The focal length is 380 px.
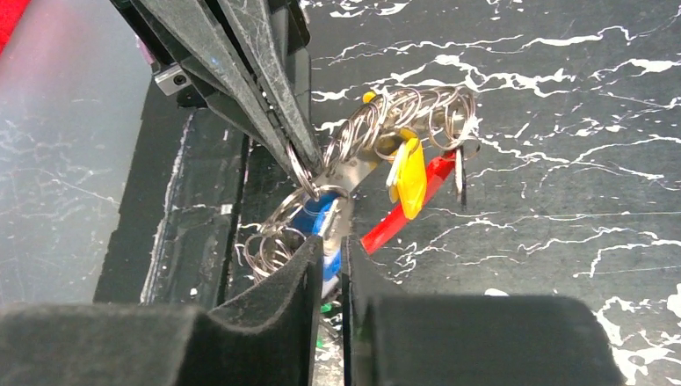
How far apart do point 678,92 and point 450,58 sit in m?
0.178

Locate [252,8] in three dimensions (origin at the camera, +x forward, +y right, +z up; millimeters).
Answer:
(129, -30, 62)

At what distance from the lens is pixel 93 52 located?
1.563ft

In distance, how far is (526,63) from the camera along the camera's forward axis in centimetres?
32.6

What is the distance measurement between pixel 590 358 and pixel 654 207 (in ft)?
0.990

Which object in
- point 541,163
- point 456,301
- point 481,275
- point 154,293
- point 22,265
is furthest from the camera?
point 22,265

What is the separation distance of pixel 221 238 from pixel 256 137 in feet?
0.643

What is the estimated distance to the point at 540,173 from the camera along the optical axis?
0.935 feet

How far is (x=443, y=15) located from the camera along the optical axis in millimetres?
368

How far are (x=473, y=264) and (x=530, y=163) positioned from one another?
0.092 m

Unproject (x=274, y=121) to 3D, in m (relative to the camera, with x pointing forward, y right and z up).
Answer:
(0.137, -0.023, 0.025)

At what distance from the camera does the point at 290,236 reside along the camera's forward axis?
0.155m

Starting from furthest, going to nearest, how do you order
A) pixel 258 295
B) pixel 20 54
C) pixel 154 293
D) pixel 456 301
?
1. pixel 20 54
2. pixel 154 293
3. pixel 258 295
4. pixel 456 301

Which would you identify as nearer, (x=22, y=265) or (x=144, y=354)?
(x=144, y=354)

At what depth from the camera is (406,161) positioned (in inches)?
5.78

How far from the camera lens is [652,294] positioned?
237mm

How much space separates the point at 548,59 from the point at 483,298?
1.169ft

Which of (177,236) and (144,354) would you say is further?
(177,236)

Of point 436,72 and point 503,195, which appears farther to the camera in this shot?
point 436,72

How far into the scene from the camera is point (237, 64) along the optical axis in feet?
0.432

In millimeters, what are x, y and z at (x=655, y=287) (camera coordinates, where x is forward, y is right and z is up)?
(238, 204, -61)

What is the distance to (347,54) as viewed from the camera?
37.8cm

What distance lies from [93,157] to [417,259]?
349mm
